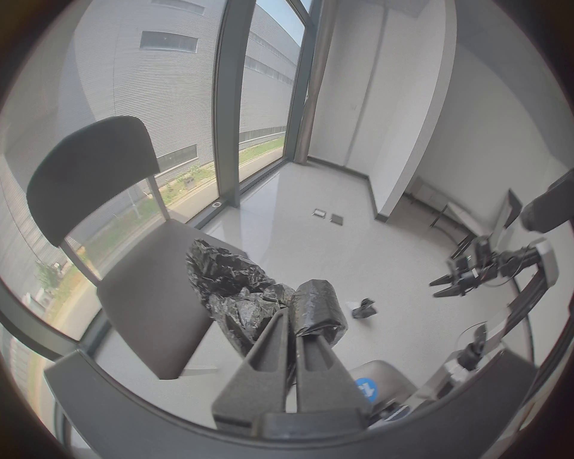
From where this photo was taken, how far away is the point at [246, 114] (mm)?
1117 mm
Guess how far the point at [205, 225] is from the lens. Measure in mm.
1083 mm
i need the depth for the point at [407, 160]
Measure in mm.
1063 mm
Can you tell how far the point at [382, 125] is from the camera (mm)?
1794 mm
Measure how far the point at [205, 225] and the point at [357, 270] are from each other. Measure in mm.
1147 mm
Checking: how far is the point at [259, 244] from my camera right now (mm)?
1044 mm
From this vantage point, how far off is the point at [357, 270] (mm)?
997 mm
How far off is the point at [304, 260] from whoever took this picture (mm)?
997 mm
